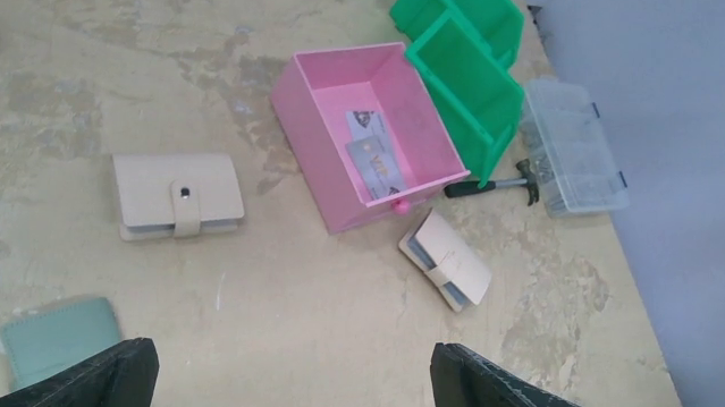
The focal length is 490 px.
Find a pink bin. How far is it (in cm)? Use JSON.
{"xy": [336, 82], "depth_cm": 56.3}
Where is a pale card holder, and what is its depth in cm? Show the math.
Position in the image: (432, 244)
Endpoints: (415, 226), (481, 299)
Size in pixels = sqrt((481 - 415)**2 + (299 - 226)**2) = 98 px
Physical size ~ 11.0 cm
Depth = focal length * physical size / size in pixels = 490 * 11.0 / 98 = 55.0 cm
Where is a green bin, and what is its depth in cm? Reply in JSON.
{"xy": [499, 23], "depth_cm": 68.2}
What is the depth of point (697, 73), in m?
0.681
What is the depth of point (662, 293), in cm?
72.9
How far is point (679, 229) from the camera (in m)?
0.723
